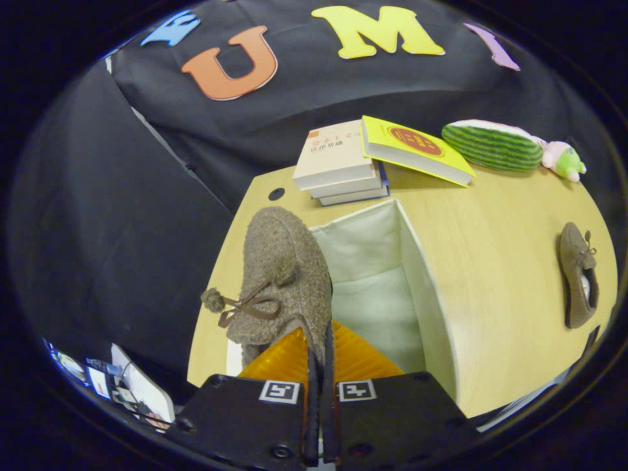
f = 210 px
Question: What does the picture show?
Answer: A gripper holds a brown shoe over a pale fabric box on a wooden table, with books, plush toys and another shoe nearby.

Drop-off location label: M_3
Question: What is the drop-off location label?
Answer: M_3

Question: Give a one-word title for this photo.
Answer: Tidying

Question: Where along the depth axis is the spot at pixel (365, 202), counting from the camera? (in centimeters) Number only.
Answer: 48.6

Question: From the camera, how far is the felt shoe at (285, 280)? (in centimeters) Number only.
Answer: 13.4

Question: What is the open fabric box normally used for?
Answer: Storing things

Question: Please report the distance between the lens and the counter at (502, 228). (in centimeters) Number only.
Answer: 30.7

Question: Is the spot at pixel (286, 328) in excess of 8 cm from the lens? Answer yes or no.
Answer: yes

